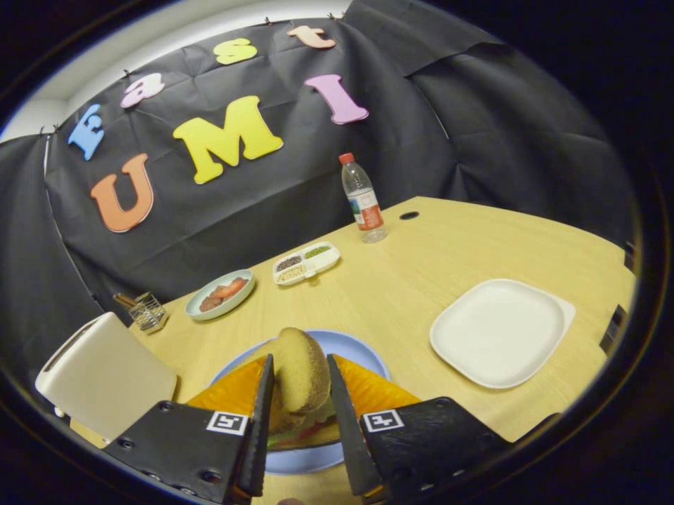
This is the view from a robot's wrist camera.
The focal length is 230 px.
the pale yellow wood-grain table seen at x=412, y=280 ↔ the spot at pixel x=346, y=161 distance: 12.5 inches.
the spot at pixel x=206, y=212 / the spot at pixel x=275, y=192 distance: 10.5 inches.
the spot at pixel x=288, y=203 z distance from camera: 30.8 inches.
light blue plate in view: Yes.
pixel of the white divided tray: x=306, y=263
